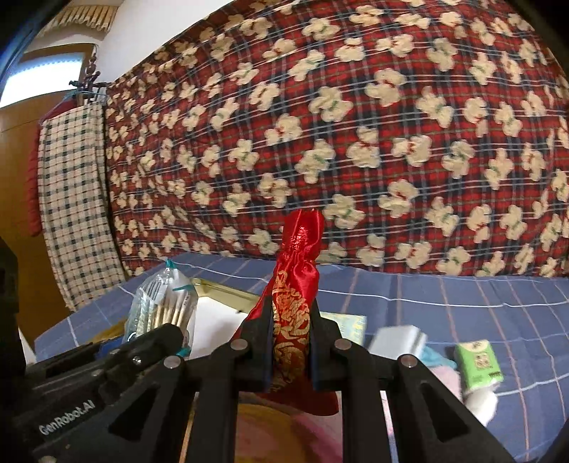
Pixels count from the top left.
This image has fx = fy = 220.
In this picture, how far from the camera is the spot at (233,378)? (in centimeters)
~6 cm

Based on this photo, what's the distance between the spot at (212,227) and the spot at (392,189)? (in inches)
~18 in

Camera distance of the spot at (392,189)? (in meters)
~0.35 m

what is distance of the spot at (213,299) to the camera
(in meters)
~0.36 m

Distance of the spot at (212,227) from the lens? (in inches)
~22 in

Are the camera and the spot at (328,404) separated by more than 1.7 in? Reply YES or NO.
YES

